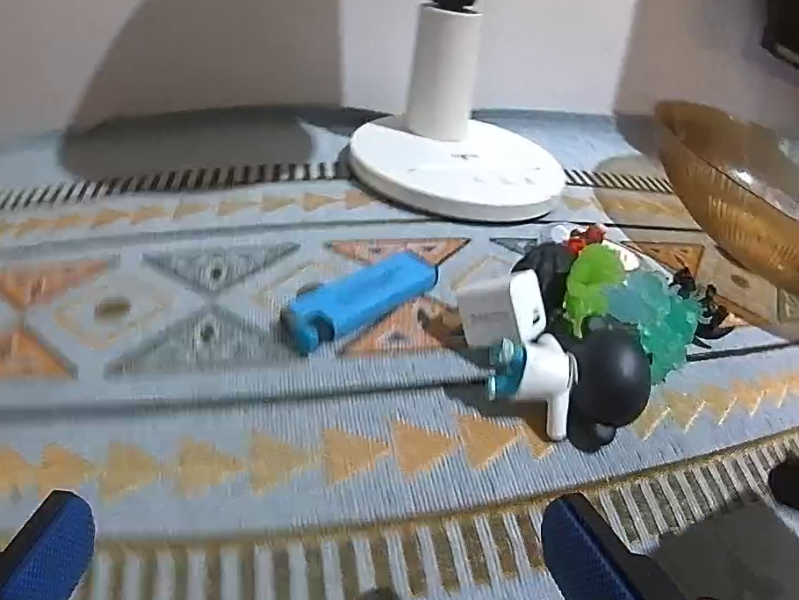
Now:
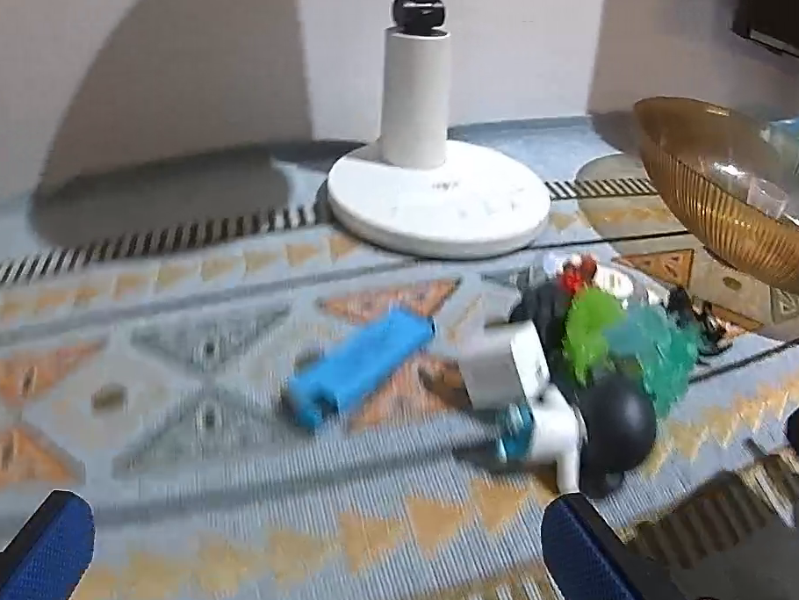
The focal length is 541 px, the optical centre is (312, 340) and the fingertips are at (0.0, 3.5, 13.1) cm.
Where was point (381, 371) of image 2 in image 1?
[381, 307]
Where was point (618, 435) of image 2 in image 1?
[612, 387]
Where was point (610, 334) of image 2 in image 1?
[610, 295]
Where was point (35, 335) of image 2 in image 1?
[49, 251]
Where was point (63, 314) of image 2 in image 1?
[79, 235]
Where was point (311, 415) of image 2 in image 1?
[307, 335]
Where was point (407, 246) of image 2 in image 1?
[421, 204]
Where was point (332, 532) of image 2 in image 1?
[314, 447]
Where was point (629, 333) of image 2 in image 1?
[629, 299]
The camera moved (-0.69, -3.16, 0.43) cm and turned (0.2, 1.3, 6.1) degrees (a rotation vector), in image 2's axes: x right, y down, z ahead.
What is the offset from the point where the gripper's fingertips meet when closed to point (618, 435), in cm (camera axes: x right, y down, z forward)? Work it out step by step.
In image 1: (612, 387)
Lens distortion: too large to triangulate
Depth by eye: about 18.0 cm
Right of the camera: about 11.6 cm
Down from the camera: about 3.6 cm
From the fingertips = (right, down, depth) - fingertips = (11.6, 3.6, 18.0) - (0.0, 3.5, 13.1) = (11.6, 0.1, 4.9) cm
Would closing now pinch that exact spot? no
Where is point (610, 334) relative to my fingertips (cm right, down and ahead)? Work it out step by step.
In image 1: (610, 295)
Lens distortion: too large to triangulate
Depth by eye: about 22.6 cm
Right of the camera: about 14.0 cm
Down from the camera: about -0.3 cm
From the fingertips = (right, down, depth) - fingertips = (14.0, -0.3, 22.6) - (0.0, 3.5, 13.1) = (14.0, -3.8, 9.5) cm
Would closing now pinch that exact spot? no
